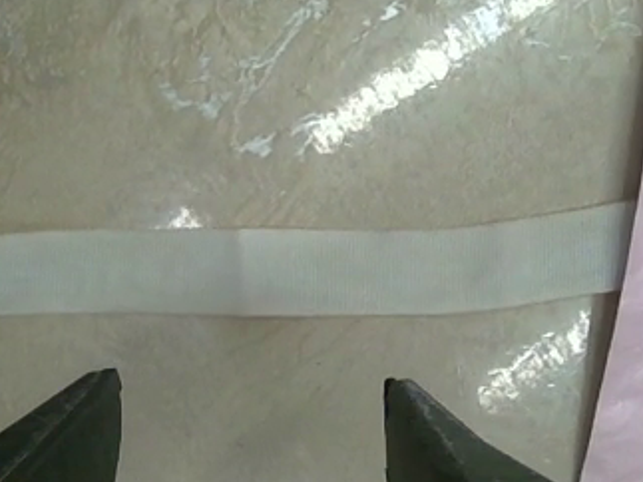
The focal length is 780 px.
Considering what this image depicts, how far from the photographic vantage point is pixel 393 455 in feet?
0.445

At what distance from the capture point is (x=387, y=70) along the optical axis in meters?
0.229

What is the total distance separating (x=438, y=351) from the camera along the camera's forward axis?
0.231 metres

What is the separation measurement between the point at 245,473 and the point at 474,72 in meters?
0.137

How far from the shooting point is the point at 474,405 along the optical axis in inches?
9.13

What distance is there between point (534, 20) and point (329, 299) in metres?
0.101

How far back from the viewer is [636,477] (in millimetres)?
232

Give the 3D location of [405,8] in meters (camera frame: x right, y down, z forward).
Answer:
(0.024, -0.067, 0.229)

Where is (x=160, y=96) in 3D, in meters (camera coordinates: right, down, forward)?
(-0.048, -0.042, 0.228)

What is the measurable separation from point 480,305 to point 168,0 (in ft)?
0.421

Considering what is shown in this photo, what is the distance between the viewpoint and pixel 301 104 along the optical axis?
0.229 metres

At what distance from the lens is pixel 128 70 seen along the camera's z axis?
0.748ft

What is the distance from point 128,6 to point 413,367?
0.444ft

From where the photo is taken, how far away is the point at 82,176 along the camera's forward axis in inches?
8.99

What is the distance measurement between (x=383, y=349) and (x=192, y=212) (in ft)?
0.229

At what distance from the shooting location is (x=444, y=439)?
107 mm

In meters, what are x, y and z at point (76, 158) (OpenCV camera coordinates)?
(-0.073, -0.024, 0.228)

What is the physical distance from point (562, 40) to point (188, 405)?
0.505 feet
